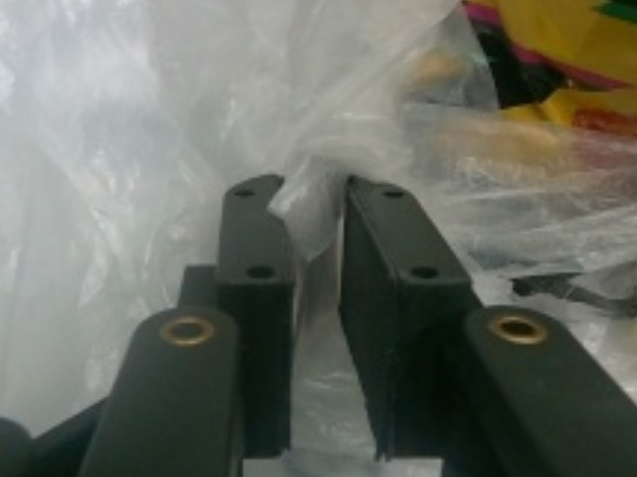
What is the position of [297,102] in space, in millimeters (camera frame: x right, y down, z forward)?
(-4, -26, 122)

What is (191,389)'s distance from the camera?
0.208ft

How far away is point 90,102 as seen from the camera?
0.15 meters

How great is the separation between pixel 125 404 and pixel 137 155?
0.09 metres

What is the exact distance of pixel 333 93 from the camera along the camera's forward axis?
0.397 feet

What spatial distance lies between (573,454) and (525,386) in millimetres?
10

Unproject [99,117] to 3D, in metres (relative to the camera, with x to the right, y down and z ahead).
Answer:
(-0.051, -0.028, 0.147)

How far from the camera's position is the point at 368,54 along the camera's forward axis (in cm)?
12.1

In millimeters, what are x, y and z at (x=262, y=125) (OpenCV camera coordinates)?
(-11, -22, 125)

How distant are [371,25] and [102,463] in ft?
0.31

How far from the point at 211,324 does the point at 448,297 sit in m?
0.03

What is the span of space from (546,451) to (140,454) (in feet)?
0.12

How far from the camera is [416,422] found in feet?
0.28

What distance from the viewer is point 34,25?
5.97 inches

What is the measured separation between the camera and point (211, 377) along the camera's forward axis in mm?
65

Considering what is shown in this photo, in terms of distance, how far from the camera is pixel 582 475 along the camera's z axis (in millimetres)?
55

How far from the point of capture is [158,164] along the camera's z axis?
141 mm
